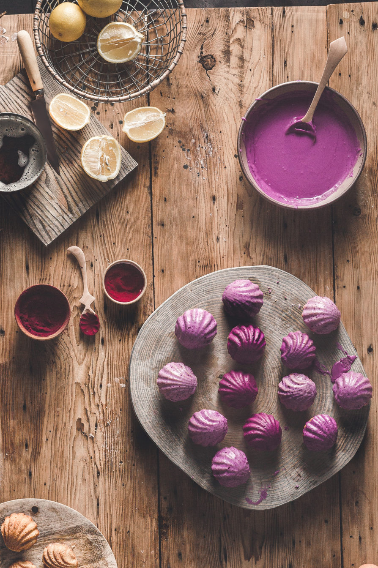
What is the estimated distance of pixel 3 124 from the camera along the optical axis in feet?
8.09

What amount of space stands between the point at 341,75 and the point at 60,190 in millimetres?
1055

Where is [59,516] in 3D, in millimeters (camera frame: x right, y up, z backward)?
(-430, -776, -2328)

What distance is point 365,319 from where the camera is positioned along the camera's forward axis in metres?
2.43

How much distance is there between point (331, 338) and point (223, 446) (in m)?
0.52

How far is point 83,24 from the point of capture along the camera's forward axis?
2481 millimetres

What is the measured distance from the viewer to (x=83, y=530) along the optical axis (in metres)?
2.32

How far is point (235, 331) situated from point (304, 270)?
355 mm

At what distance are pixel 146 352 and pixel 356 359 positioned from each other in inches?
28.0

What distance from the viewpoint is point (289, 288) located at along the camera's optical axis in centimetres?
240

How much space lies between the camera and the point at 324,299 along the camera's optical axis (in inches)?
91.8

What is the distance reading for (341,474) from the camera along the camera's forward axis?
2.35 metres

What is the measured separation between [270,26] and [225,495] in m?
1.62

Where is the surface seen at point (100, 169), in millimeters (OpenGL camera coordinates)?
(-293, 377, -2448)

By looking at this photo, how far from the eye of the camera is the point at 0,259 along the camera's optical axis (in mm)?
2503

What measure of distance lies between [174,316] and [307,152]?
29.1 inches

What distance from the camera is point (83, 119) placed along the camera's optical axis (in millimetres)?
2469

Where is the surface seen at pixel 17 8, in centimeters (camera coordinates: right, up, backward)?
(-79, 127, -350)
